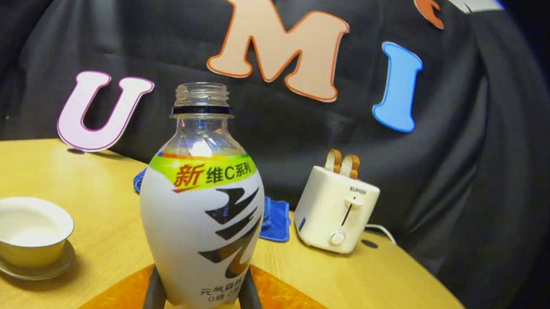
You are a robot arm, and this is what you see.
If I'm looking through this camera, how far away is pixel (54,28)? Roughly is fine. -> 44 cm
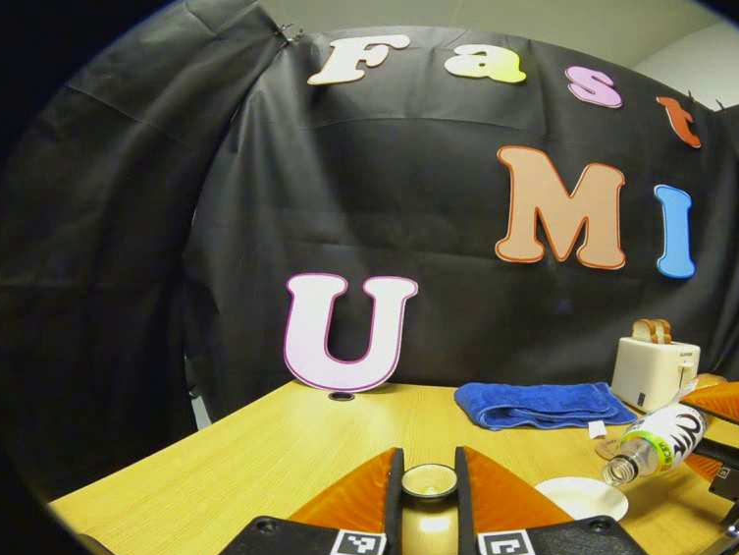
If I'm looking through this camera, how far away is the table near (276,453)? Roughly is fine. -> 30 cm
